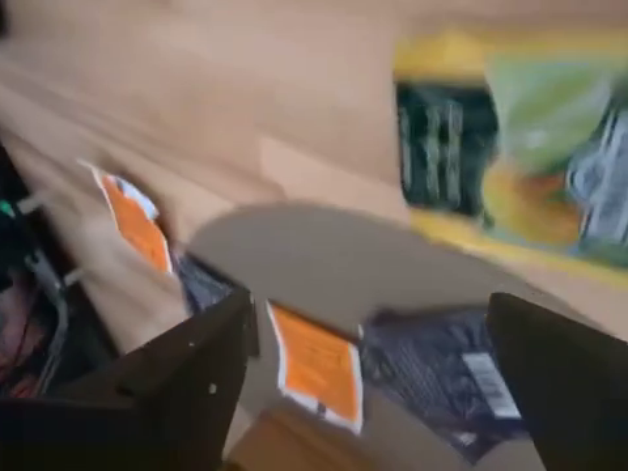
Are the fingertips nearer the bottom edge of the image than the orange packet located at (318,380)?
no
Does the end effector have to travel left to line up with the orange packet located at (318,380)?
yes
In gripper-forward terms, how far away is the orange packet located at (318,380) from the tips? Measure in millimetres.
115 millimetres
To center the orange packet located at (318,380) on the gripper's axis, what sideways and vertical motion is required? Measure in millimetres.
20 millimetres left and 116 millimetres down
